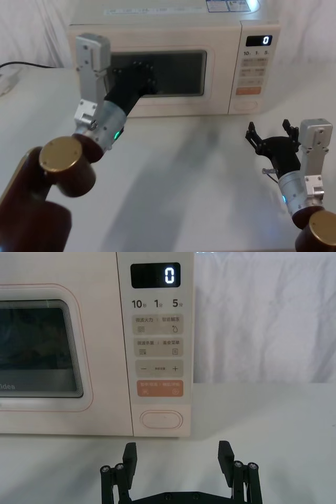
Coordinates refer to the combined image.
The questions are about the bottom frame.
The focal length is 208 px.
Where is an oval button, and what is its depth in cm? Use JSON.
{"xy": [160, 419], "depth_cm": 28.0}
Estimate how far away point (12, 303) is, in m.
0.240
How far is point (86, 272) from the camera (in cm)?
22.1
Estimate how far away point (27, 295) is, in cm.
23.4
